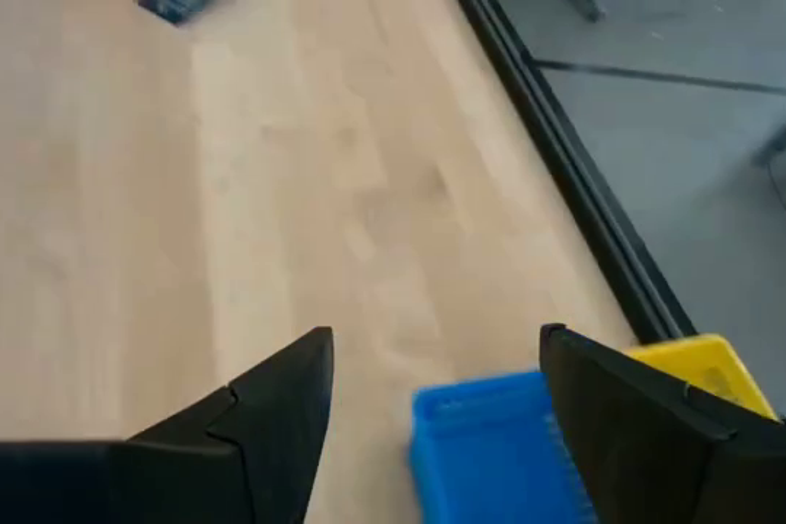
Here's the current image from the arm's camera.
Straight-line distance, gripper fingertips to the blue bin at [494, 470]?
7.7 in
Across and up/down, how far is the yellow bin at [697, 358] from where the TCP is pointing?
right by 7.4 in / down by 4.3 in
how far do the fingers have to go forward to get to the yellow bin at [697, 358]
6.6 in
